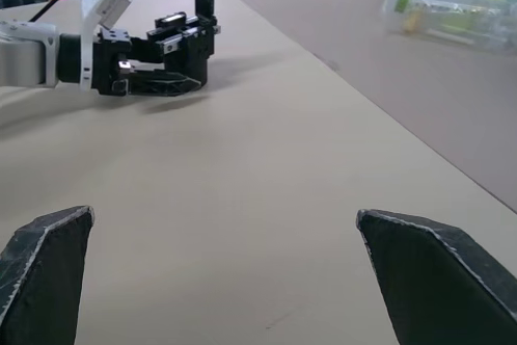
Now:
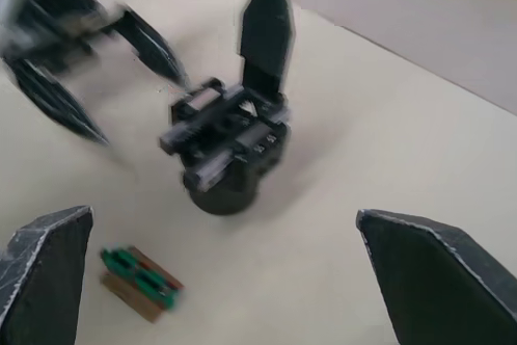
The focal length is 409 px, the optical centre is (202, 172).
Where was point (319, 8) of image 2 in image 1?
[465, 168]
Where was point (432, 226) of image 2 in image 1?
on the gripper
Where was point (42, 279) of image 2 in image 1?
on the gripper
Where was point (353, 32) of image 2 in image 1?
[503, 207]
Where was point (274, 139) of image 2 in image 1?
moved
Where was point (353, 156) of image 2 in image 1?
out of view
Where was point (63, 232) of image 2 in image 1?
on the gripper
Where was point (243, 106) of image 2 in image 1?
moved
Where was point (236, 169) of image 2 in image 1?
moved
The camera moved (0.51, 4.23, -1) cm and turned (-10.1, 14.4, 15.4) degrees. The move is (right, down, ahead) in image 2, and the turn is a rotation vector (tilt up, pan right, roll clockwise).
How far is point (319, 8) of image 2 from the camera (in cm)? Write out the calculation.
Same point in image 1: (465, 168)
Lens distortion: small
Without the rotation = (465, 168) rotated by (10.1, -14.4, -15.4) degrees = (325, 49)
Parallax in y = 49 - 8 = 41 px
Pixels from centre = 49 - 172 = -123 px
Depth = (focal length · move down - pixels from centre · move ahead) / parallax = (409 · 4.23 - (-123) · (-1)) / 41 = (1730.07 - 123) / 41 = 1607.07 / 41 = 39.2 cm
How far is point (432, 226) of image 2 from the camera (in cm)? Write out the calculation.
Same point in image 1: it moves with the camera, so can't triangulate
Depth by eye ≈ 7.8 cm
